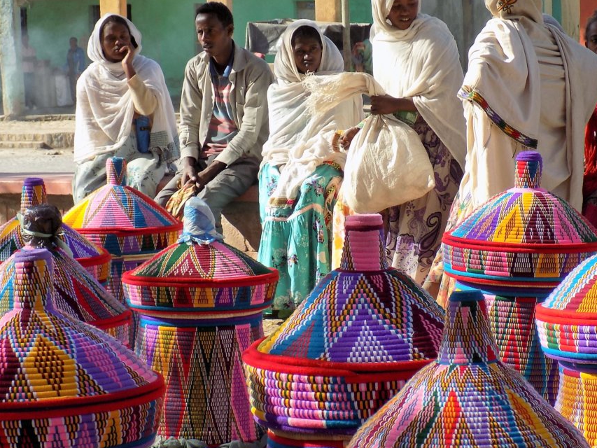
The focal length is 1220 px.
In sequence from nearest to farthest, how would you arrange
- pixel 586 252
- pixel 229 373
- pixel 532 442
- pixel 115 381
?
pixel 532 442
pixel 115 381
pixel 586 252
pixel 229 373

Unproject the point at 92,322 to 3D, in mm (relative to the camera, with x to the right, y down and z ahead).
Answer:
(-597, 285, 3513)

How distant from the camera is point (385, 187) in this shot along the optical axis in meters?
6.06

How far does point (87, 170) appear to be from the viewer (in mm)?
7875

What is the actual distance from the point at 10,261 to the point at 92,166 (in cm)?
441

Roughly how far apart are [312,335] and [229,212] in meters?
5.10

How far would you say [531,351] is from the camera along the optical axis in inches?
154

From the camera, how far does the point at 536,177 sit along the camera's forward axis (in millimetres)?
3981

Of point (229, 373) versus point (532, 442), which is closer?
point (532, 442)

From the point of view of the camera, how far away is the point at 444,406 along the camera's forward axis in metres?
2.14

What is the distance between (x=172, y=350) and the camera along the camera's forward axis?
4.43m

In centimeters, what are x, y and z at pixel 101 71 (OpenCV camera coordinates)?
(-131, -101, 804)

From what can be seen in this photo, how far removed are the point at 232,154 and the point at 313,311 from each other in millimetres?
4661

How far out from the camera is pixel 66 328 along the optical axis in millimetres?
2585

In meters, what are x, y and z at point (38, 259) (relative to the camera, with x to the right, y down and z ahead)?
(-0.55, 0.08, 2.59)

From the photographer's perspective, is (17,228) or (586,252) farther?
(17,228)

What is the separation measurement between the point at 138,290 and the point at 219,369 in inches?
16.2

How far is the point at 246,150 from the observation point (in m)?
7.43

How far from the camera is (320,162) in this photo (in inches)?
268

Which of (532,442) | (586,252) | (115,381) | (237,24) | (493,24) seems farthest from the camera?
(237,24)

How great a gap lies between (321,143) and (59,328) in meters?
4.35

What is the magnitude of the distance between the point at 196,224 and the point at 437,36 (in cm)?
232

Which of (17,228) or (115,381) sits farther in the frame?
(17,228)
